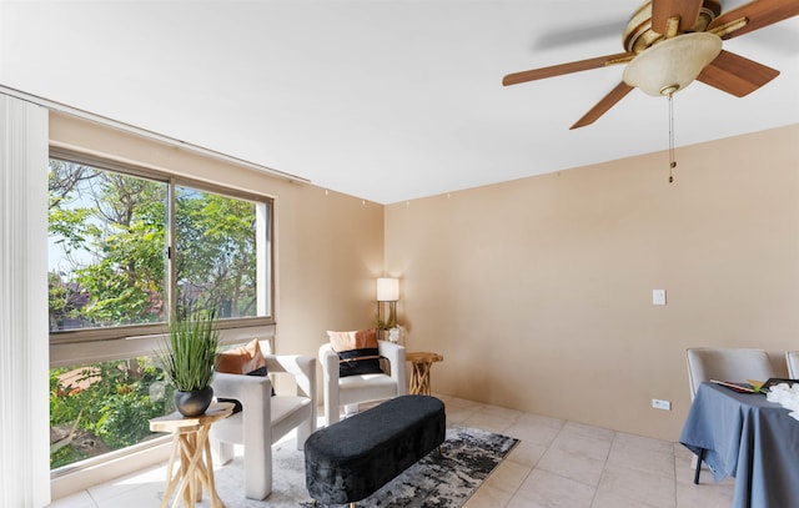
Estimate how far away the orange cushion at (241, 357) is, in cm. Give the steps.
Opposite edges: (217, 371), (263, 353)
Actual size ≈ 36.1 cm
Size in pixels = √((263 - 217)² + (371 - 353)²) = 49 px
Focal length ≈ 360 px
Distance = focal length · actual size / size in pixels = 360 · 36.1 / 49 = 265.2 cm
